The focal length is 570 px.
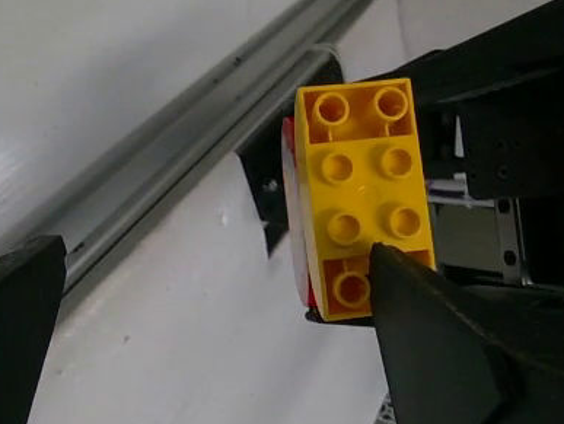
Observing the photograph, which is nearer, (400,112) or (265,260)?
(400,112)

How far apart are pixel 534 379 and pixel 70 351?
1.055 ft

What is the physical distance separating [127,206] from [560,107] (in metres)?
0.284

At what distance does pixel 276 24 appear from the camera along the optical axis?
0.526 meters

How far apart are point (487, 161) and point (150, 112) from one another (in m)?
0.244

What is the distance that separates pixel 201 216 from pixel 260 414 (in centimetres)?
22.9

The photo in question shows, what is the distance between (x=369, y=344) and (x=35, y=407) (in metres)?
0.527

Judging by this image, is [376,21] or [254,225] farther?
[376,21]

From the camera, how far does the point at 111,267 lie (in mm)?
369

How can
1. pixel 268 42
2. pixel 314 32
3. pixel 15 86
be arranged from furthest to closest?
pixel 314 32 → pixel 268 42 → pixel 15 86

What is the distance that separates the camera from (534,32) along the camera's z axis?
0.168 meters

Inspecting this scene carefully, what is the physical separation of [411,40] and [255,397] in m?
0.496

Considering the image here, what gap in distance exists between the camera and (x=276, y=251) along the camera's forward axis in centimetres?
54.9

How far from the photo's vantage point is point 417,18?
73.9 cm

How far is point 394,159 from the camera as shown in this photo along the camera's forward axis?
0.520 ft

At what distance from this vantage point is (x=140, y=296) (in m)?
0.390

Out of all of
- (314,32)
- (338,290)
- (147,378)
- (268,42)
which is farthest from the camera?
(314,32)

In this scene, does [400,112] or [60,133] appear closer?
[400,112]

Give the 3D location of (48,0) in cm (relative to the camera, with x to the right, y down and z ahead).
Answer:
(-13.3, -12.1, 31.1)

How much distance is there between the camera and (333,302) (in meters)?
0.158

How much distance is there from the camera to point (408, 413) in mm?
117

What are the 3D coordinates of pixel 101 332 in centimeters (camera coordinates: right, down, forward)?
(-11.6, 7.7, 36.2)

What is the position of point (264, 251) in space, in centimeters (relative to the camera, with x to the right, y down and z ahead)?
(-1.7, 3.5, 52.3)
